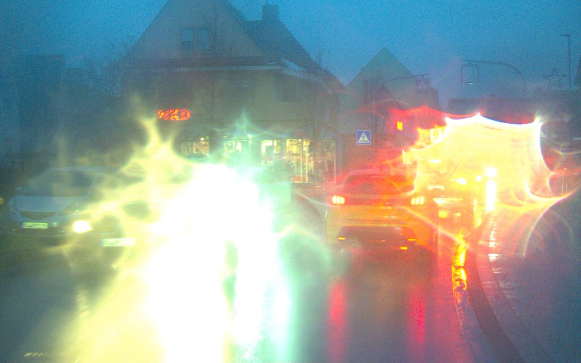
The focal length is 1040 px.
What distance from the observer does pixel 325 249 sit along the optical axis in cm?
1567

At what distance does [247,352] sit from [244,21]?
175 feet

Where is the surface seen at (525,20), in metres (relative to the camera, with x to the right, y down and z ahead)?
(10.25, -6.77, 44.79)

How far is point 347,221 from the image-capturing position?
15852 millimetres

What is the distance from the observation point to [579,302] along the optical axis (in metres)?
10.8

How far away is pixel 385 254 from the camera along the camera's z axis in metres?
15.6

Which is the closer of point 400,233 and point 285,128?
point 400,233

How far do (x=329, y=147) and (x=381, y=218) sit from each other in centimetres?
3789

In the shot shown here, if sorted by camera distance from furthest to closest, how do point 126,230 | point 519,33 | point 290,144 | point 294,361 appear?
point 290,144, point 519,33, point 126,230, point 294,361

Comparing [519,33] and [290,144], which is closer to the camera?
[519,33]

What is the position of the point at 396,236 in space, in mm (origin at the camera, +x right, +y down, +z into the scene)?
(1626, 878, 15663)

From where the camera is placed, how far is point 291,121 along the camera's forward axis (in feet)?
198

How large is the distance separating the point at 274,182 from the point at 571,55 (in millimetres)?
13658

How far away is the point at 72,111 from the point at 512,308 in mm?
21789

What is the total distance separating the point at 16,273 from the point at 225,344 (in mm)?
8027

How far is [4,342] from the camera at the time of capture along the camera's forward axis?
356 inches

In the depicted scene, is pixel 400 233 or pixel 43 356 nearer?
pixel 43 356

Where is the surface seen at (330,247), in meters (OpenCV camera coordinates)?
(0.64, 1.05, 15.85)

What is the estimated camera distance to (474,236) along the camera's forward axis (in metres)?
26.5

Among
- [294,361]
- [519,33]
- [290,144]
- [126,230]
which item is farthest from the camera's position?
[290,144]

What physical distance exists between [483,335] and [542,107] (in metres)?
37.2

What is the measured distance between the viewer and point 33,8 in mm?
17337

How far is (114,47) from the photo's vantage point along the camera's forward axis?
40655mm
